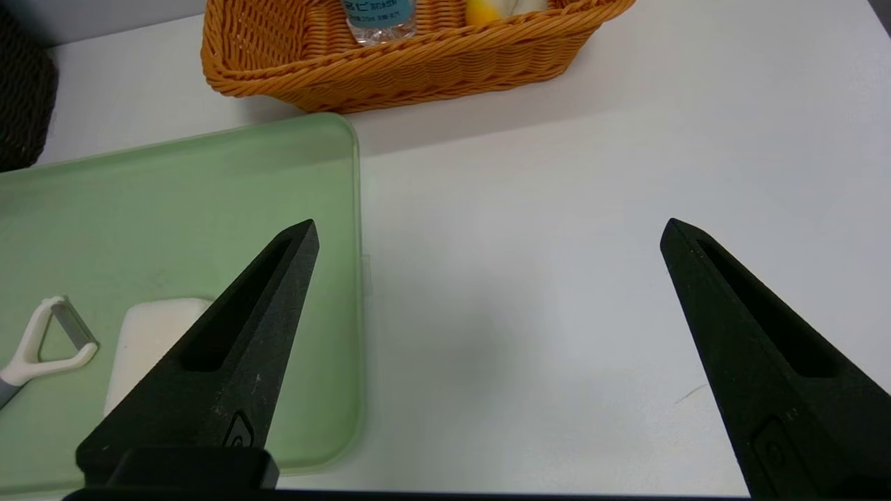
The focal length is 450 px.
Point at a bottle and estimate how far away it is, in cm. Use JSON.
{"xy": [381, 28], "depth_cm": 36.9}
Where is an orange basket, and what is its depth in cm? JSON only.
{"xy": [468, 60], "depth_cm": 30.9}
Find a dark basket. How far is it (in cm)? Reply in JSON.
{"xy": [29, 75], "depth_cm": 42.1}
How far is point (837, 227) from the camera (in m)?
0.289
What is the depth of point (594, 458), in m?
0.262
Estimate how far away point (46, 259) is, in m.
0.376
